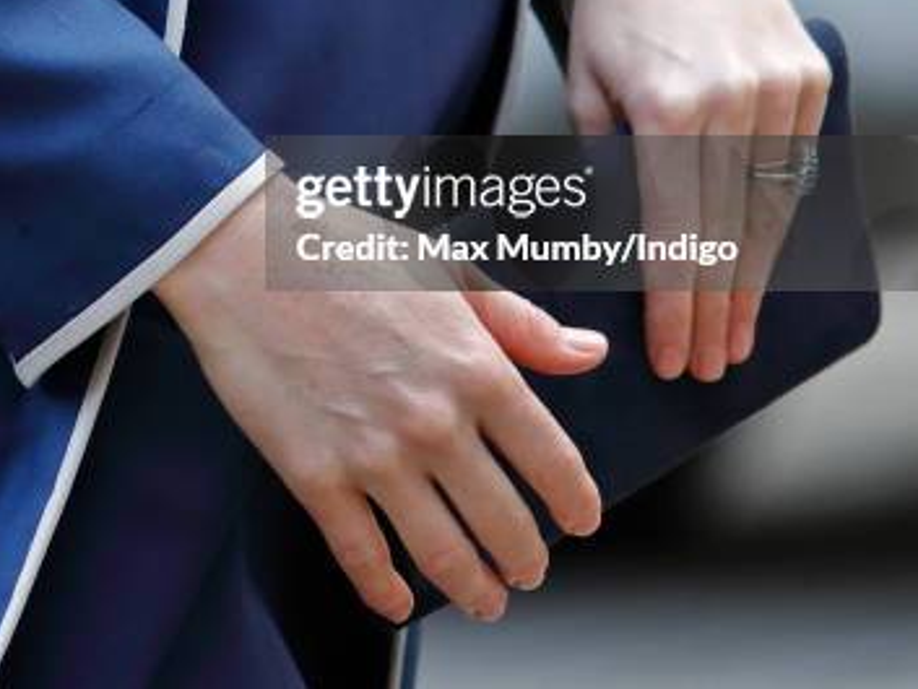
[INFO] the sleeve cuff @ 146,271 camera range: 1.5 m
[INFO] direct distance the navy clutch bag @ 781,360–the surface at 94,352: 0.3 m
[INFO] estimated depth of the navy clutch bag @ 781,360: 1.7 m
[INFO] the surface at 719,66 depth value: 1.7 m
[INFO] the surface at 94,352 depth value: 1.6 m
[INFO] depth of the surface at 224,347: 1.6 m
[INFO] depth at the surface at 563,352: 1.6 m
